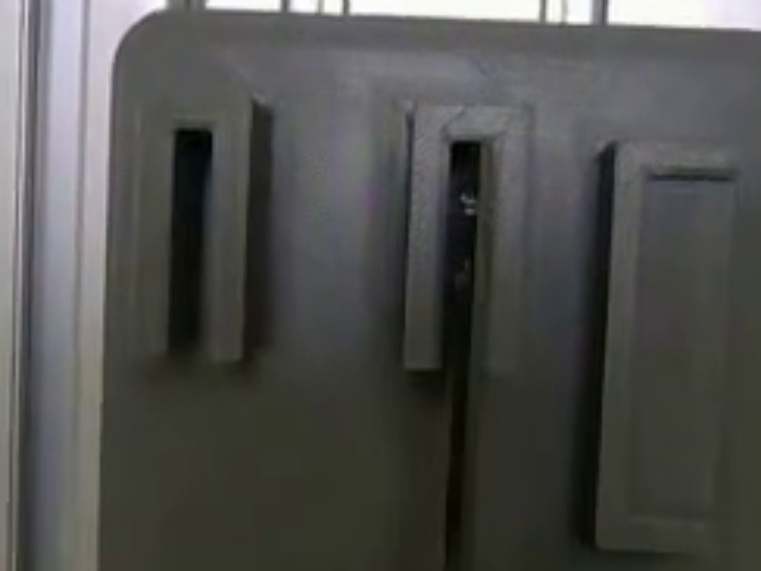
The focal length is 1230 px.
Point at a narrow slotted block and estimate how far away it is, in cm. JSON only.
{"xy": [672, 232], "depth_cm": 17.3}
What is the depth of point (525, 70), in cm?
18.0
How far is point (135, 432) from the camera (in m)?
0.185
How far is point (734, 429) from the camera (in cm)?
18.1
